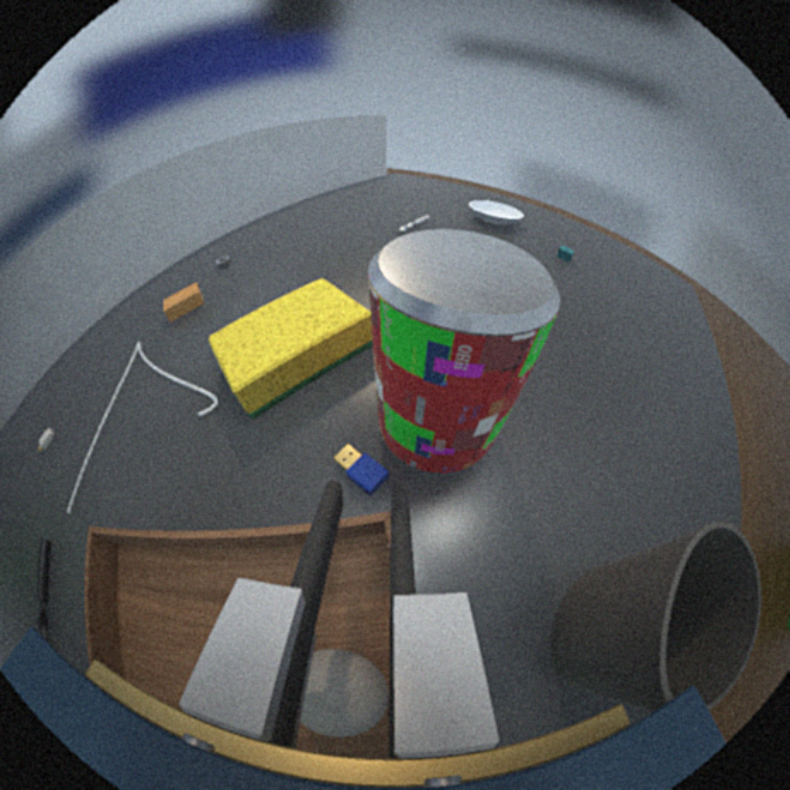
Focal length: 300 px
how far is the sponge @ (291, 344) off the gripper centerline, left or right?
left: 2 inches

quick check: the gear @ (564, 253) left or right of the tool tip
right

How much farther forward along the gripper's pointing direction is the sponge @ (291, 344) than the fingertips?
3 inches

